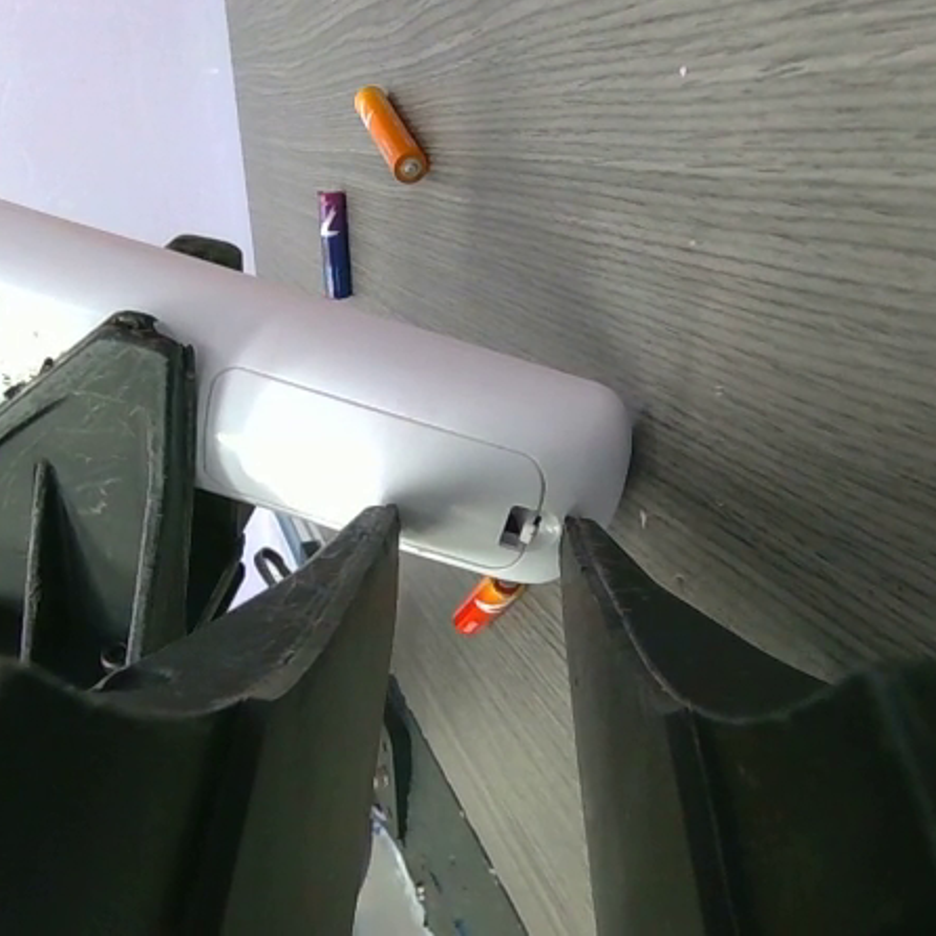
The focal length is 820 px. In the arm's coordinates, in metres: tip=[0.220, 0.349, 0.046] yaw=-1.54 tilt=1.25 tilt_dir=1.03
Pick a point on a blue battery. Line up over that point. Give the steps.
Blue battery: pixel (332, 213)
Spot straight below the gripper: (476, 530)
Gap right in the picture ~ -0.203 m
Gap up in the picture ~ 0.040 m
Picture right, in the arm's axes = (cos(yaw), sin(yaw)) = (cos(-1.54), sin(-1.54)) = (0.031, -1.000)
Picture up, in the arm's axes = (-sin(yaw), cos(yaw)) = (1.000, 0.031)
Move = gap right * picture right + gap up * picture up = -0.203 * (0.031, -1.000) + 0.040 * (1.000, 0.031) = (0.034, 0.204) m
Goal = tip + move = (0.220, 0.349) + (0.034, 0.204) = (0.254, 0.553) m
Length of the move = sqrt(0.034**2 + 0.204**2) = 0.207 m
Lined up already (within 0.02 m)? 0.207 >= 0.02, so no
